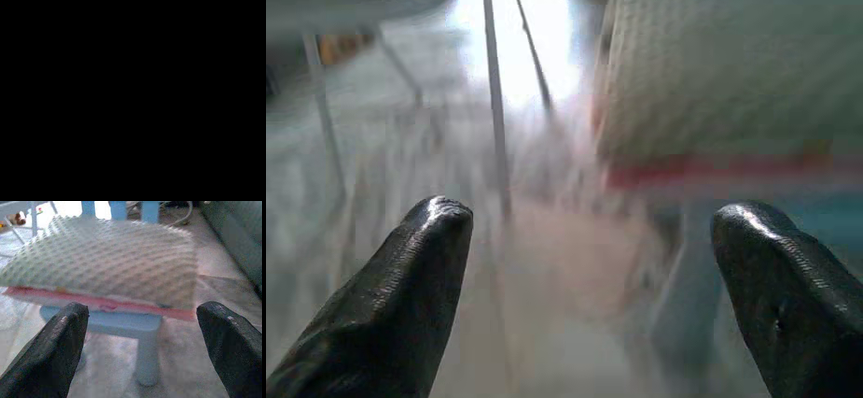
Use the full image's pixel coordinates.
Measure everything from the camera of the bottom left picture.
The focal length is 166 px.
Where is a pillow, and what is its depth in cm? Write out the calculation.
Location: (106, 258)
Opposite edges: (23, 247), (196, 269)
Size in pixels = sqrt((196 - 23)**2 + (269 - 247)**2) = 174 px
True size ~ 35.9 cm
Distance = focal length * true size / size in pixels = 166 * 35.9 / 174 = 34.2 cm
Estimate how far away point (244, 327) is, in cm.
6.8
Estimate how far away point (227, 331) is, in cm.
7.3
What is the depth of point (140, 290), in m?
0.292
